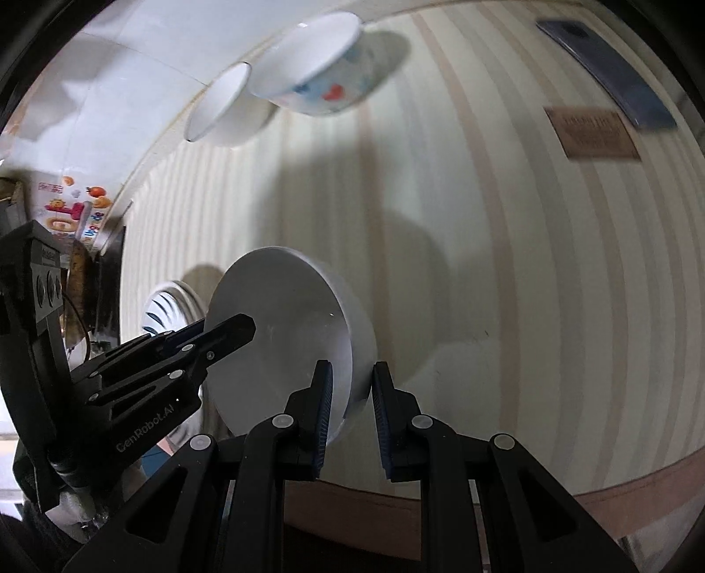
<question>dist point (509,117) to point (494,447), in mm? Number only.</question>
<answer>201</answer>
<question>What's the distance from my viewpoint to point (543,176), in mm? Number only.</question>
<answer>130</answer>
<question>For point (220,213) and point (261,287), whose distance to the camera is larger?</question>
<answer>point (220,213)</answer>
<question>Report the depth value at point (509,117). I need it in mm. Number only.</question>
<answer>139</answer>
